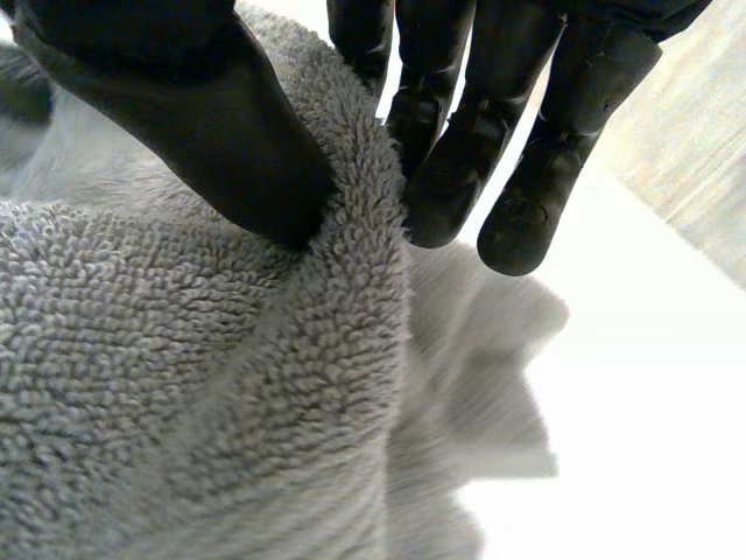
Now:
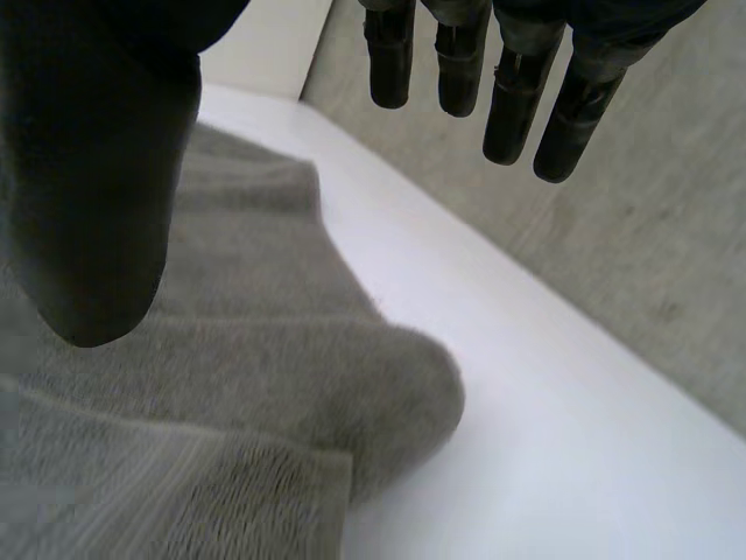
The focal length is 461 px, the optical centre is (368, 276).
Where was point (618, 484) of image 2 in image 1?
out of view
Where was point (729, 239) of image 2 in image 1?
out of view
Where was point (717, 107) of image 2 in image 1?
out of view
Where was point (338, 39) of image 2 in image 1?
out of view
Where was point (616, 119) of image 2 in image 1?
out of view
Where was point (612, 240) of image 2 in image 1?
out of view
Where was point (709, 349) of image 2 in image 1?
out of view
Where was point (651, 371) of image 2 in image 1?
out of view
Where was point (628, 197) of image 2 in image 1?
out of view
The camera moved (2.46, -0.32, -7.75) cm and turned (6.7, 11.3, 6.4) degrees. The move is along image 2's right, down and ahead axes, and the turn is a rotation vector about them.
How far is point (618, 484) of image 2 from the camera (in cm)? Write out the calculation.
Same point in image 1: out of view, so can't triangulate
Depth by eye: about 39.6 cm
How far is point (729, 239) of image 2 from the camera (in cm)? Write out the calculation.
Same point in image 1: out of view, so can't triangulate
Depth by eye: about 52.3 cm
